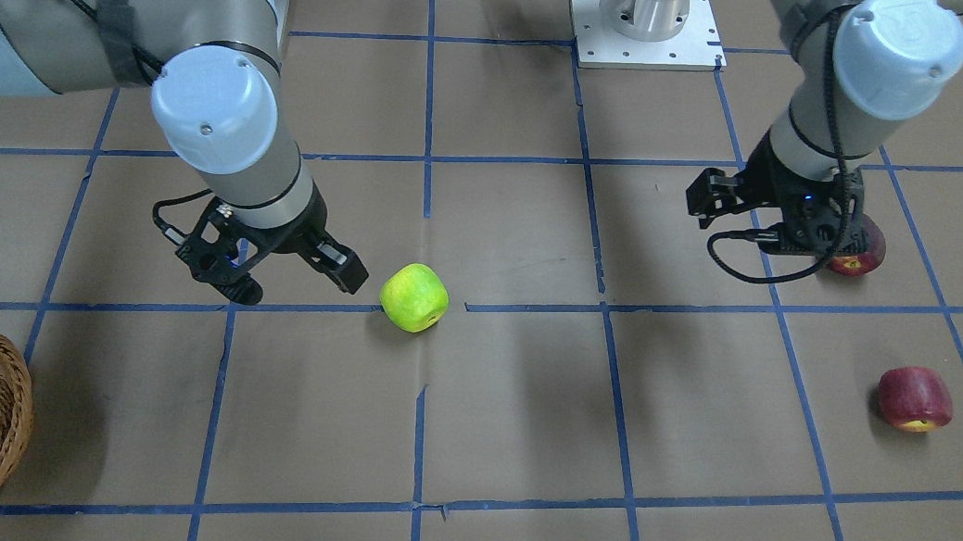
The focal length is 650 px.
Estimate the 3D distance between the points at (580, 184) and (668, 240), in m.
0.149
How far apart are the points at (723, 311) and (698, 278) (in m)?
0.055
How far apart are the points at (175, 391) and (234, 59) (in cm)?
51.5
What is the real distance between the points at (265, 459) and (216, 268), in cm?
31.5
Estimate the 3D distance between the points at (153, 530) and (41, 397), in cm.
21.9
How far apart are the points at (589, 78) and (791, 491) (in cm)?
65.3
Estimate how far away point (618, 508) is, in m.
0.742
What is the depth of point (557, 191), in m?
0.953
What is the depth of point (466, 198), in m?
0.942
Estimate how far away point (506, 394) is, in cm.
80.2
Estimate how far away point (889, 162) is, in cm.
100.7
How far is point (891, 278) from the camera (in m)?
0.909
